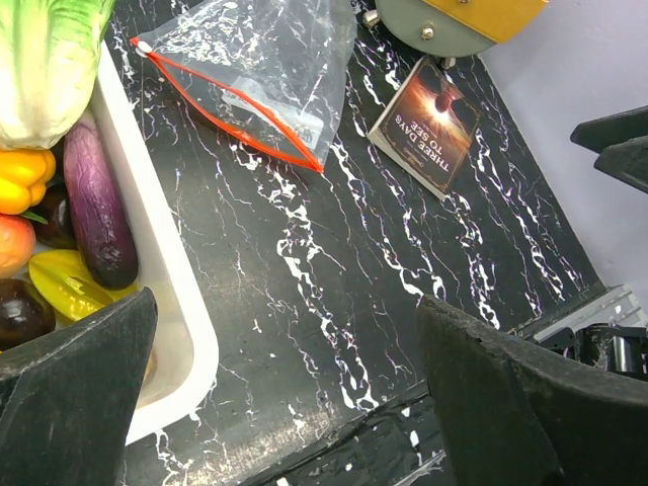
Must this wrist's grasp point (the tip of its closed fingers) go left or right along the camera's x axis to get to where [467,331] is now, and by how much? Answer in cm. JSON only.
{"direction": "right", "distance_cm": 4.9}

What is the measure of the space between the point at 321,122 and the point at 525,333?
41.2 centimetres

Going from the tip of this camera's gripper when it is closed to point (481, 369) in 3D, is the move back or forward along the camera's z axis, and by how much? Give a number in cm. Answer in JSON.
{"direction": "back", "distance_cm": 4.8}

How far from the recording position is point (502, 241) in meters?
0.68

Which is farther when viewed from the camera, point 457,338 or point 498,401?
point 457,338

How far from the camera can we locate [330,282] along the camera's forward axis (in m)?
0.52

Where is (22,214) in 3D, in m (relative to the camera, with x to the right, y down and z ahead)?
(-0.241, -0.023, 0.330)

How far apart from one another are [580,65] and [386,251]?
0.48 m

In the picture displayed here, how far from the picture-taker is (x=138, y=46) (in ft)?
1.53

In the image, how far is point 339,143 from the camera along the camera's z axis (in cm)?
59.9

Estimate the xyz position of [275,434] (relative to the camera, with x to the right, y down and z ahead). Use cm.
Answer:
(-4.8, 19.1, 43.0)

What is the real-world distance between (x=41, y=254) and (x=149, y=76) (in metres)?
0.26

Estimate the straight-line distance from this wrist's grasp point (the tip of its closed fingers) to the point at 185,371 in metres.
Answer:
0.18

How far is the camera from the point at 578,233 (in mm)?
777

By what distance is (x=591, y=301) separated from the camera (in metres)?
0.73

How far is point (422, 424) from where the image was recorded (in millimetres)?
512

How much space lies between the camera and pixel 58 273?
13.21 inches

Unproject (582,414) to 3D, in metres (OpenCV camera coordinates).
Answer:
(0.038, 0.025, 0.066)

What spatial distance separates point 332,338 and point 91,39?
364mm

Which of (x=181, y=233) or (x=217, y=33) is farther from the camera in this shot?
(x=217, y=33)

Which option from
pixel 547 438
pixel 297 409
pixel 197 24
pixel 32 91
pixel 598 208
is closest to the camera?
pixel 547 438

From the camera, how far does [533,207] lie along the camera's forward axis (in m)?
0.74

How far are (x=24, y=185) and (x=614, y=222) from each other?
2.735ft

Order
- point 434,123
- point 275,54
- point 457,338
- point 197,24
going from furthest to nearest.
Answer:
point 434,123, point 275,54, point 197,24, point 457,338

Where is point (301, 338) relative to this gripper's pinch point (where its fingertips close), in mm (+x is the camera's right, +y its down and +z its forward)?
(-12, 84, 329)

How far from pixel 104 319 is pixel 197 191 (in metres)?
0.39

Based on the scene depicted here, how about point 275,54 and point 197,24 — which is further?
point 275,54
